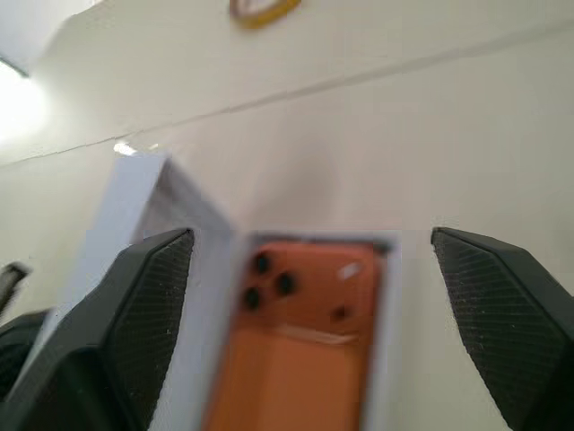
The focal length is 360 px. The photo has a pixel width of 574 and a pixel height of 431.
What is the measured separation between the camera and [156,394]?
0.07 metres

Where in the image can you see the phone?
[296, 359]

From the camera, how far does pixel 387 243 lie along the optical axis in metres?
0.17

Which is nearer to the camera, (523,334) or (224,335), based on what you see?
(523,334)

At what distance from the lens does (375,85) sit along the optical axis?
24.0 cm

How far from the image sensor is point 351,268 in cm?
16.6

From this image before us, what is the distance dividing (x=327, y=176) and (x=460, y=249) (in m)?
0.14

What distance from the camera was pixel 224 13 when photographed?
1.316 feet

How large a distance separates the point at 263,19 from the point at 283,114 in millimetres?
138

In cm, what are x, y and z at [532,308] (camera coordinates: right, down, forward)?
(4.4, 1.7, 6.2)

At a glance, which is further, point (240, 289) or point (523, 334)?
point (240, 289)

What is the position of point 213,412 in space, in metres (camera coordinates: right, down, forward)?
(-0.034, 0.098, 0.175)

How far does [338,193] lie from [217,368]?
0.12 metres

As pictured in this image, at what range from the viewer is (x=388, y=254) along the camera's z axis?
0.17m

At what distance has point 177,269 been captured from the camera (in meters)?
0.09

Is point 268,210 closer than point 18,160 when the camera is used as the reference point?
Yes

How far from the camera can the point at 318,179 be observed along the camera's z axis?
9.05 inches
